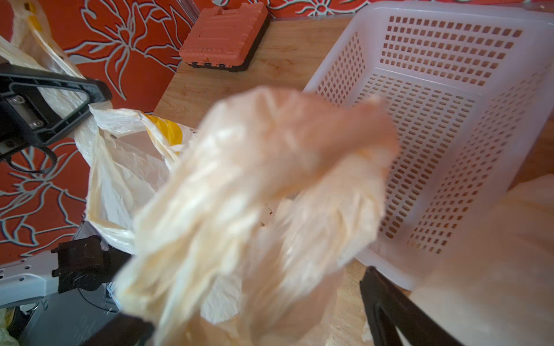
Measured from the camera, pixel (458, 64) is 32.6 centimetres away.
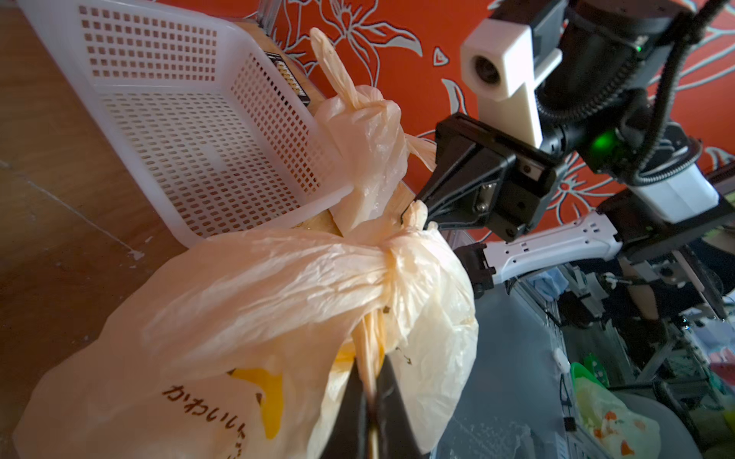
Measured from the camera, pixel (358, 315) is 9.9 centimetres away.
